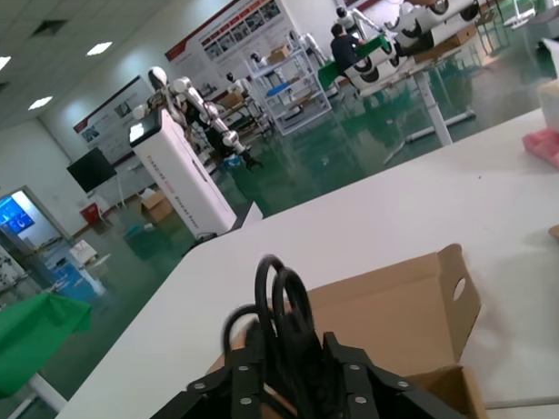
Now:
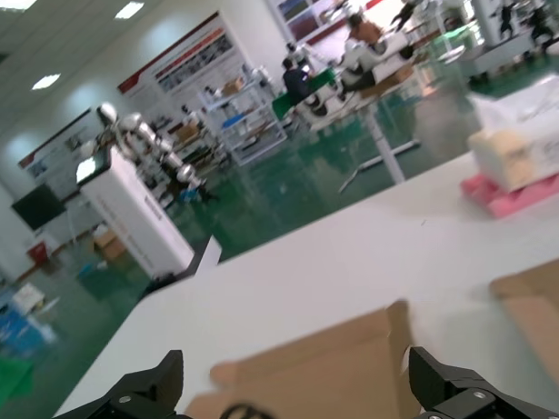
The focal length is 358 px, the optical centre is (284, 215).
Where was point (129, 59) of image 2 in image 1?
[176, 26]
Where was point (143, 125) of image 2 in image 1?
[191, 90]
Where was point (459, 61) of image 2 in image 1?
[529, 25]
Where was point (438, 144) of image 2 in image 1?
[494, 116]
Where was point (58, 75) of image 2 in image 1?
[110, 42]
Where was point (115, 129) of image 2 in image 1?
[166, 92]
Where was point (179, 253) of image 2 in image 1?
[222, 215]
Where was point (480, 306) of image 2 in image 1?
[537, 250]
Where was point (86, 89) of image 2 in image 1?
[136, 56]
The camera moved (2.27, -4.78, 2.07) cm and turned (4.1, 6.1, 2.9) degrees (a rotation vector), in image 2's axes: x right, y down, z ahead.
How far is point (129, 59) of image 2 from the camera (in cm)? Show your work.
In image 1: (176, 26)
Lens distortion: small
With the camera's turn undone = (176, 26) rotated by (-4.1, -6.1, -2.9) degrees = (128, 58)
Shift in x = 128 - 129 = -1 px, too small to triangulate
Depth by eye ≈ 710.9 cm
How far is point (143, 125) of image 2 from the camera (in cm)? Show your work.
In image 1: (191, 90)
Lens distortion: small
With the camera's turn undone = (191, 90) rotated by (-4.1, -6.1, -2.9) degrees = (146, 120)
Shift in y = 120 - 125 = -5 px, too small to triangulate
Depth by eye ≈ 278.6 cm
